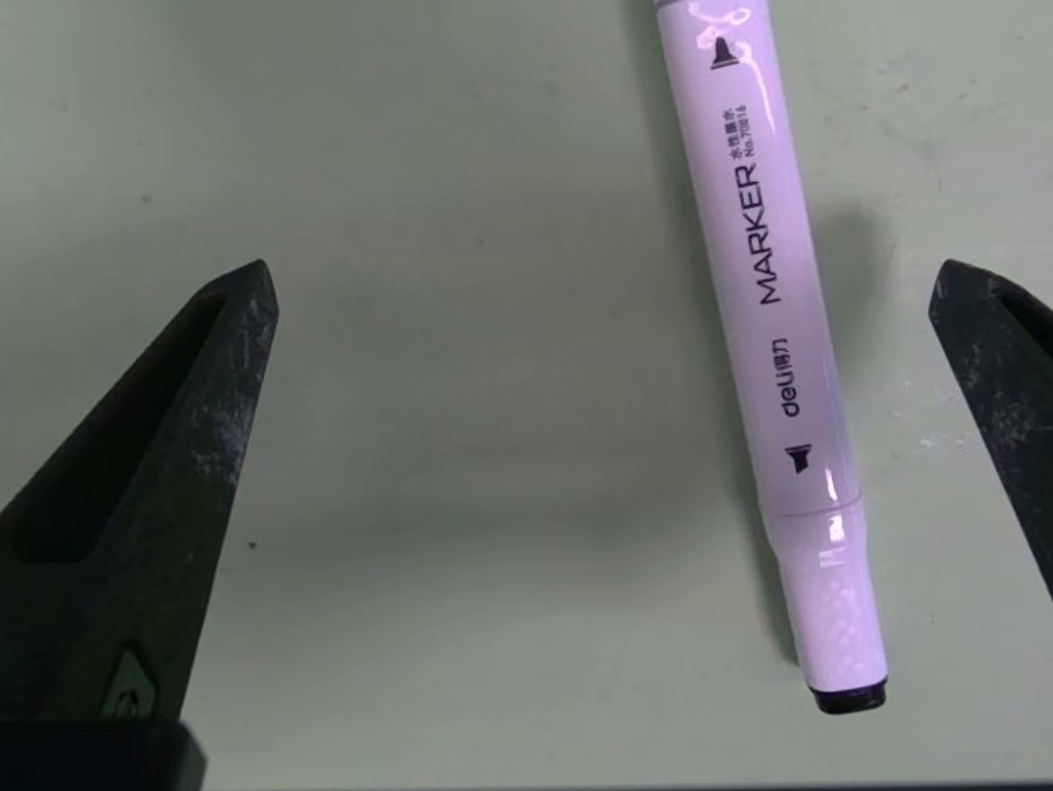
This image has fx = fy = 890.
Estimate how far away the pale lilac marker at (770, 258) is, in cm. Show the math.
Actual span ≈ 1.6 cm
Edges: (711, 270), (815, 250)
Span in the image = sqrt((815 - 711)^2 + (270 - 250)^2) = 106 px
Depth = focal length * actual span / span in the image = 890 * 1.6 / 106 = 13.4 cm
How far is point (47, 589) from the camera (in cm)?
7.1
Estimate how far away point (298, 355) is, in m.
0.157
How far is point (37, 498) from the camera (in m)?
0.079
